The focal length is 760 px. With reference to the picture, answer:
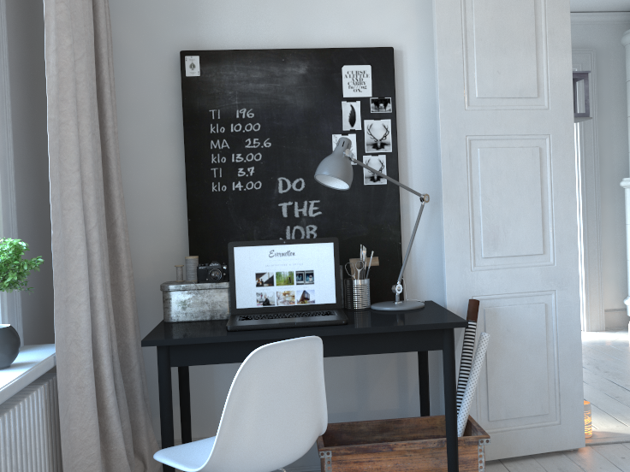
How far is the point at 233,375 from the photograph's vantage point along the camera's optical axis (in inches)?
137

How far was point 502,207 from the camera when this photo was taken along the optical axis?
3.38 m

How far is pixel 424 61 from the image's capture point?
3.47 m

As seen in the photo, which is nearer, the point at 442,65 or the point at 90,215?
the point at 90,215

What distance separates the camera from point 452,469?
9.16 ft

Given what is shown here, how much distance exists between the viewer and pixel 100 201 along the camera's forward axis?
2.93m

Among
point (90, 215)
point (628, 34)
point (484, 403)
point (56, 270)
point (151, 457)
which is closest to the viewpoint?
point (56, 270)

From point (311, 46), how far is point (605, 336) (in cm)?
418

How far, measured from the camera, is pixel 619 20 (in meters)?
6.52

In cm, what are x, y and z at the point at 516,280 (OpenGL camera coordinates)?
(92, -20, -340)

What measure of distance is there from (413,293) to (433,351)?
11.4 inches

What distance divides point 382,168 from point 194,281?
973 millimetres

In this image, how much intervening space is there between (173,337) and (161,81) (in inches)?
50.0

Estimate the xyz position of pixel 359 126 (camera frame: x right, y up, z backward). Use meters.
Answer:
(0.20, 0.50, -3.41)

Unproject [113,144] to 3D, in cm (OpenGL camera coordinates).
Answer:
(-81, 37, -311)

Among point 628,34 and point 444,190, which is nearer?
point 444,190

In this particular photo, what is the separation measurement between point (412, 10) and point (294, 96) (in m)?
0.68

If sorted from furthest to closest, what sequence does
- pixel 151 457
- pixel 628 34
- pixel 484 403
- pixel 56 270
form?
pixel 628 34 > pixel 484 403 > pixel 151 457 > pixel 56 270

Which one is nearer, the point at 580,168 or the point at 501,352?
the point at 501,352

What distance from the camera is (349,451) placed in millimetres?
2883

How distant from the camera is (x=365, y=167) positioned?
10.1ft

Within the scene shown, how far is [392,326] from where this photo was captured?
272 cm

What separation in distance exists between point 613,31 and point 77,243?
5.57 meters
